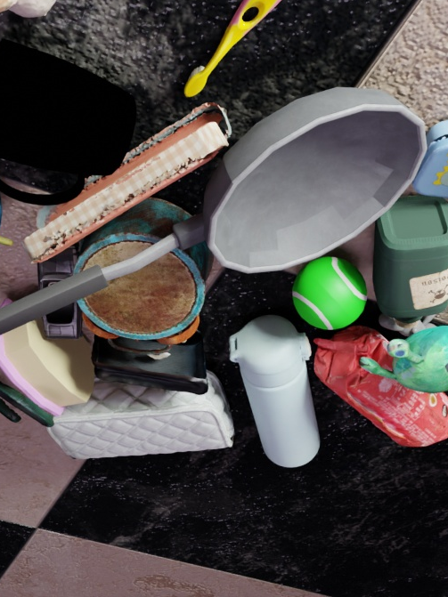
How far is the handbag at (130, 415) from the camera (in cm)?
90.1
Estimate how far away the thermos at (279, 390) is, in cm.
85.4
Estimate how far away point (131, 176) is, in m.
0.610
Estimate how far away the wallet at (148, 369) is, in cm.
79.8
